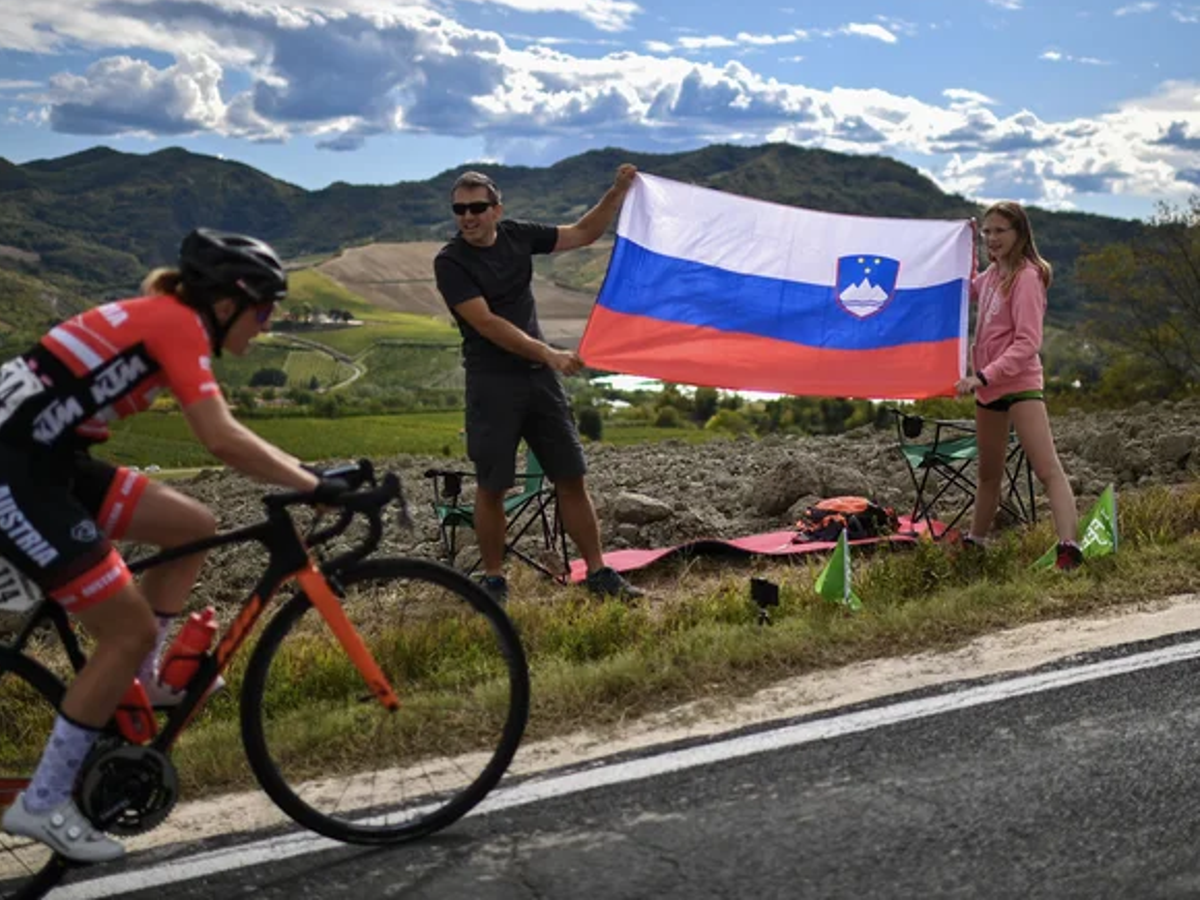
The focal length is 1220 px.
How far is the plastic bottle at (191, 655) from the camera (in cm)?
403.9
